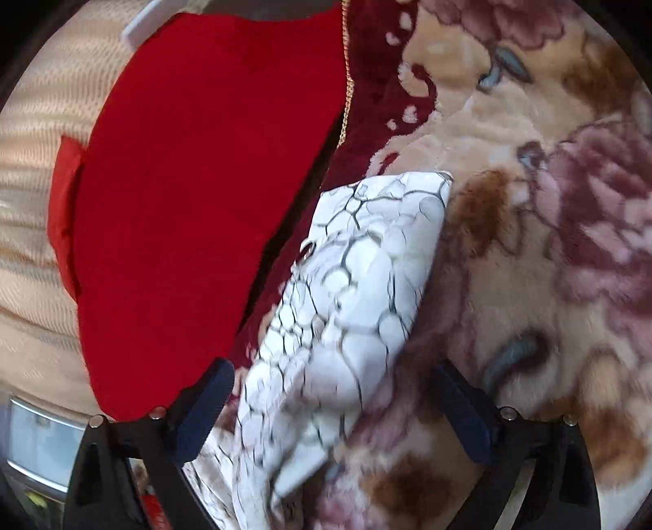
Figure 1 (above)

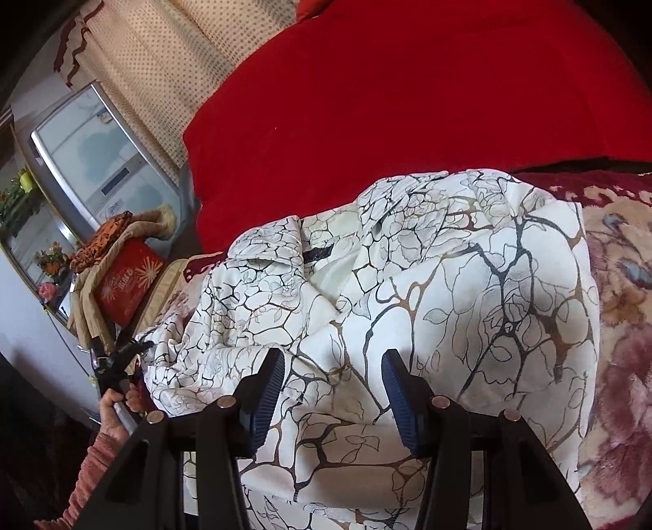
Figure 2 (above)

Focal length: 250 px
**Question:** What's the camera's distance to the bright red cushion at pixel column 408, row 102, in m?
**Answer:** The camera is 0.311 metres from the bright red cushion at pixel column 408, row 102.

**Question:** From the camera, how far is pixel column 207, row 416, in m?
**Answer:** Its depth is about 0.064 metres.

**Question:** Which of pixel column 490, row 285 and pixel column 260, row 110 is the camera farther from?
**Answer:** My answer is pixel column 260, row 110.

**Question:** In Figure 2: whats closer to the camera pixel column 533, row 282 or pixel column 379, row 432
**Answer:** Going with pixel column 533, row 282.

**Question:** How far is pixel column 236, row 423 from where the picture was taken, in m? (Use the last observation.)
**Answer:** Around 0.068 metres.

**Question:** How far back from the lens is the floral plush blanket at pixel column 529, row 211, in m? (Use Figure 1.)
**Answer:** The camera is 0.083 metres from the floral plush blanket at pixel column 529, row 211.

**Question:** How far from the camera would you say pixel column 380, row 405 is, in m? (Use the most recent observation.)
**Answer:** Roughly 0.130 metres.

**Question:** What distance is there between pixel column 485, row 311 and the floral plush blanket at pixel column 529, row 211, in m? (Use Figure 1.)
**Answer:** It's about 0.051 metres.

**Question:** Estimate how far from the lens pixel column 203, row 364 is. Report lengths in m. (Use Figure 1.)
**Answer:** About 0.438 metres from the camera.

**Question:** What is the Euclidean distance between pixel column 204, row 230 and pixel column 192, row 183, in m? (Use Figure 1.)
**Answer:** Somewhere around 0.074 metres.

